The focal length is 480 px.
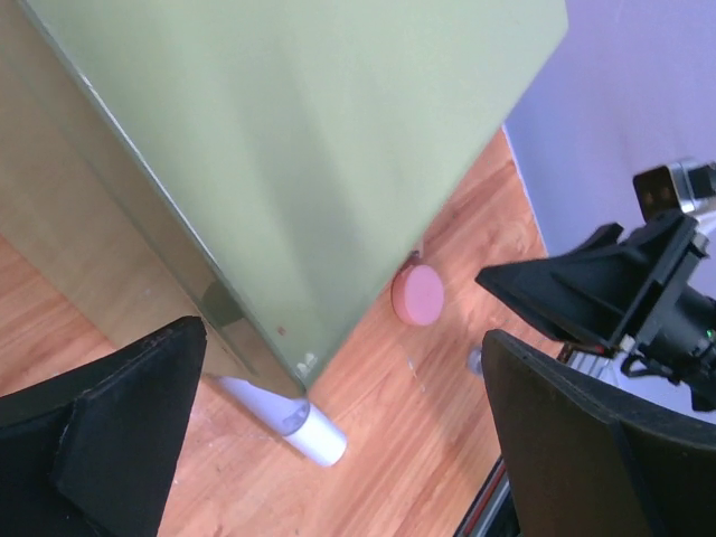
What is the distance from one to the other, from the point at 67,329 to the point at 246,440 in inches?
5.39

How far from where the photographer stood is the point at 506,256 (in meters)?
0.569

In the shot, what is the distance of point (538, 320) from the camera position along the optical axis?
0.351 metres

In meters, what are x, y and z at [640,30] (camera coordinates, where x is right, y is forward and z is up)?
(0.298, 0.516, 0.251)

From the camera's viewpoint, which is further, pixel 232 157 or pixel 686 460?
pixel 232 157

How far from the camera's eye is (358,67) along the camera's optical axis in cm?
16.9

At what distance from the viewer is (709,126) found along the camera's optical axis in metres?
0.524

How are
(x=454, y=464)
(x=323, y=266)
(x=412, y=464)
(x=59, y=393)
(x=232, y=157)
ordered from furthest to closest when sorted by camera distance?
(x=454, y=464), (x=412, y=464), (x=323, y=266), (x=232, y=157), (x=59, y=393)

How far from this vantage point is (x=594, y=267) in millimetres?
308

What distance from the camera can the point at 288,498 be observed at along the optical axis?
34.6 centimetres

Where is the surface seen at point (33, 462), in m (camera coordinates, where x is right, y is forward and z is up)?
(-0.047, 0.067, -0.028)

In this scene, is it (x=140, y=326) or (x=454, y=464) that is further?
(x=454, y=464)

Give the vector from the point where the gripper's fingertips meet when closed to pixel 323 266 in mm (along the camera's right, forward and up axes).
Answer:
(-6, 4, 21)

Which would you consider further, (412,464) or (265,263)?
(412,464)

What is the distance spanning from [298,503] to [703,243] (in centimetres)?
32.4

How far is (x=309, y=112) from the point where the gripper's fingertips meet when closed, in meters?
0.070

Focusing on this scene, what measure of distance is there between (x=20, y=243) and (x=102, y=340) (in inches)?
2.71

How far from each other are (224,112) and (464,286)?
0.411 meters

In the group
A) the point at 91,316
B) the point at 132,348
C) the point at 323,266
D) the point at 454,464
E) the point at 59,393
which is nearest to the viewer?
the point at 59,393

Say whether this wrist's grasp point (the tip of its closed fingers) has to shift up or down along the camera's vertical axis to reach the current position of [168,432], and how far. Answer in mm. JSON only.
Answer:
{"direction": "down", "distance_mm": 21}

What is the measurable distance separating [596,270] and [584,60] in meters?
0.367

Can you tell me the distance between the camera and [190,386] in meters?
0.135

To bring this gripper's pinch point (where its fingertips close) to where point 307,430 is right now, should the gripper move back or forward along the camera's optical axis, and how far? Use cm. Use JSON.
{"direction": "forward", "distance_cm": 17.6}

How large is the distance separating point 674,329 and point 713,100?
1.099 ft

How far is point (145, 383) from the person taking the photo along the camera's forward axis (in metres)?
0.105

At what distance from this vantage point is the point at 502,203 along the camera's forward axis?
0.571 m

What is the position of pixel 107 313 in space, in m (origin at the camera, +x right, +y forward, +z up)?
(-0.123, 0.233, -0.022)
